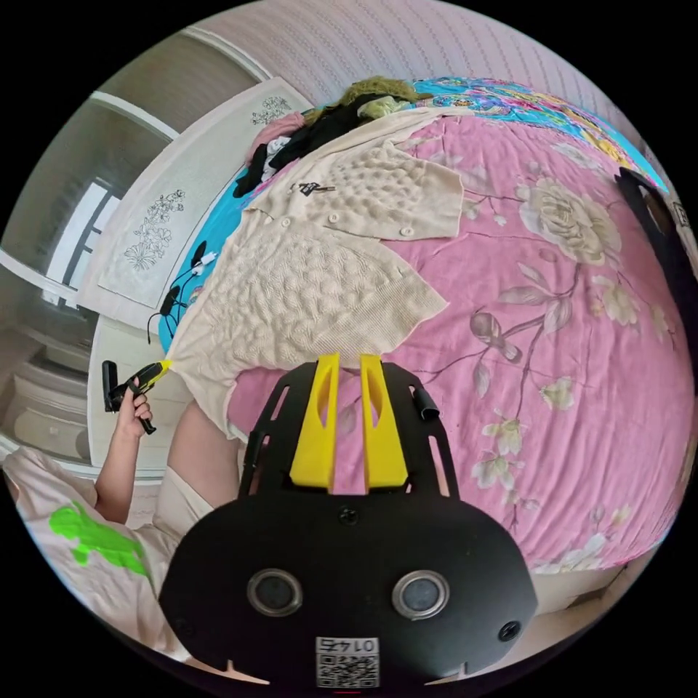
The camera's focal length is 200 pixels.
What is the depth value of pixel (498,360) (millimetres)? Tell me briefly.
140 millimeters from the camera.

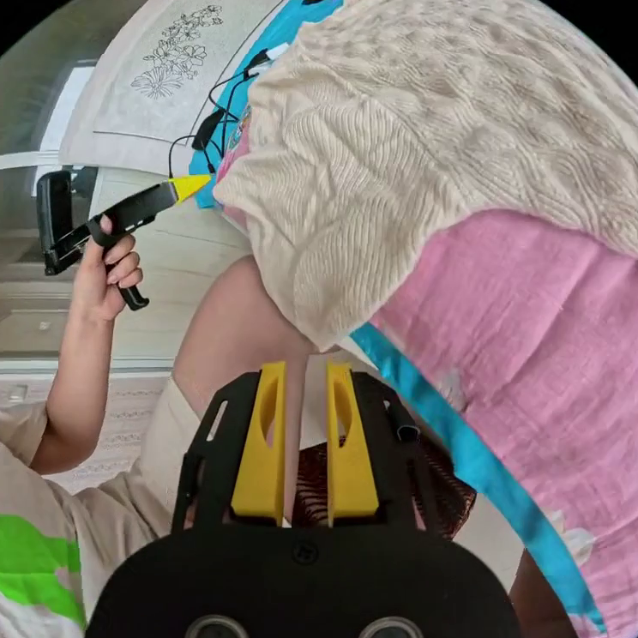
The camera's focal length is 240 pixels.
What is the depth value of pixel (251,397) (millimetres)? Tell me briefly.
88 millimeters from the camera.

